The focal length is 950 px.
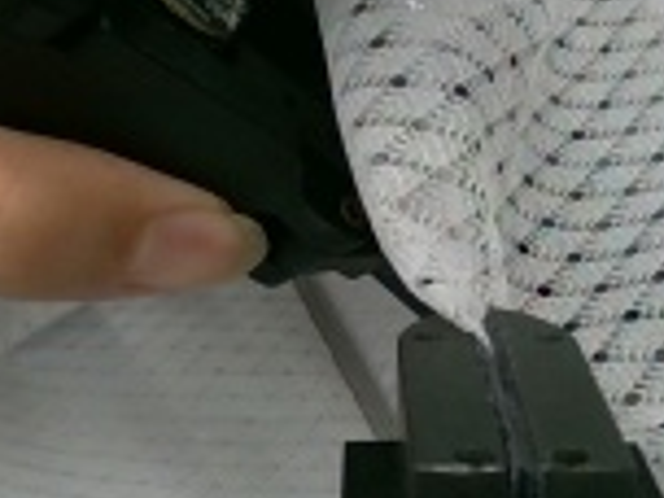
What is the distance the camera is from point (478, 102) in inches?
6.35

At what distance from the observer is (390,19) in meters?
0.140

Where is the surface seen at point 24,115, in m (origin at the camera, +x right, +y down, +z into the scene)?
(-0.038, -0.016, 0.124)

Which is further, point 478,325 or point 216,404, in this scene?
point 216,404

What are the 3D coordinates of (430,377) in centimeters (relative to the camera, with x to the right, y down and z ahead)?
(1.0, 1.3, 9.5)

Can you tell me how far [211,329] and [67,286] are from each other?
9.5 cm

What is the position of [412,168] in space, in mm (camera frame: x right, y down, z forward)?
(11, -11, 131)

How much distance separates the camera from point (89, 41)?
114mm

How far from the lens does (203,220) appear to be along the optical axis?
5.33 inches

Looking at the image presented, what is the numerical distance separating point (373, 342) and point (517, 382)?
0.128 metres

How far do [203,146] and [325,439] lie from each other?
0.093 m

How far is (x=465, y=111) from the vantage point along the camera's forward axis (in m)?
0.150

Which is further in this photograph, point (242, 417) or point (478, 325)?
point (242, 417)

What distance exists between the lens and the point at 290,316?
0.737ft

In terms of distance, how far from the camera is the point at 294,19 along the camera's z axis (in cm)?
15.4

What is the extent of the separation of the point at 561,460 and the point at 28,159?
0.078m

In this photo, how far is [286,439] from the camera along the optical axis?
0.667ft

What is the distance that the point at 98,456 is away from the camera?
20.1 cm

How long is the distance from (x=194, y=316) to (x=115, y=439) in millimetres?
35
